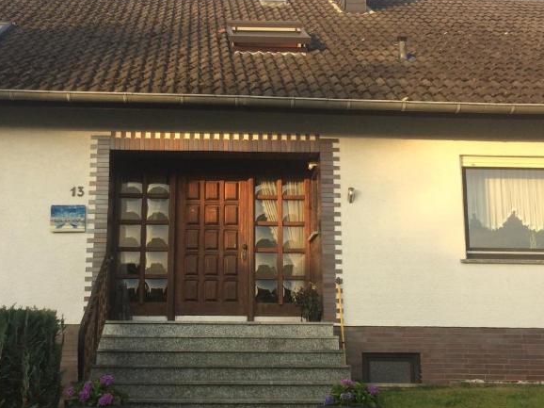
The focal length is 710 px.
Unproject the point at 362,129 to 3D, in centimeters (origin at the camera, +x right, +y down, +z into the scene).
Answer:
(112, -92, 890)

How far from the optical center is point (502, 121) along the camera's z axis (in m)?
9.12

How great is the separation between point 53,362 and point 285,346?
2570mm

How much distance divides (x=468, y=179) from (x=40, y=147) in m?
5.30

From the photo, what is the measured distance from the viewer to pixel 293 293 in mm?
9379

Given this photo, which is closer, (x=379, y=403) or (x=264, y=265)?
(x=379, y=403)

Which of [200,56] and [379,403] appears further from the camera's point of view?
[200,56]

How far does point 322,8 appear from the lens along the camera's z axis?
1272cm

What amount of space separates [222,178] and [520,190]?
151 inches

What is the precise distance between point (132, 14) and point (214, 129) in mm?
4058

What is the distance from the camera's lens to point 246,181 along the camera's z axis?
9501mm

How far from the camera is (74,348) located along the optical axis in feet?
26.1

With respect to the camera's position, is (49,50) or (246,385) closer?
(246,385)

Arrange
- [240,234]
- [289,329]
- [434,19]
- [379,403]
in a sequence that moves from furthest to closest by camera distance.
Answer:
[434,19] > [240,234] > [289,329] > [379,403]

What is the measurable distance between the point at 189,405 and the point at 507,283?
13.8 feet

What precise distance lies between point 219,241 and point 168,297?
98 centimetres

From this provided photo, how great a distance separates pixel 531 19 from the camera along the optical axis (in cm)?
1242

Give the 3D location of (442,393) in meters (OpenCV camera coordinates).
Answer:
(1.82, 2.02, 7.75)

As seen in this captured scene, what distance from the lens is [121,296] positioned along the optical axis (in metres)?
9.05

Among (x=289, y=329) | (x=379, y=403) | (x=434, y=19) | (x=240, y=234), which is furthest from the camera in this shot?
(x=434, y=19)

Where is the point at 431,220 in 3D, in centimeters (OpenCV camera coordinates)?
(194, 19, 879)

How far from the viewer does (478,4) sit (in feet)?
44.1

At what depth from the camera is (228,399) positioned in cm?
677
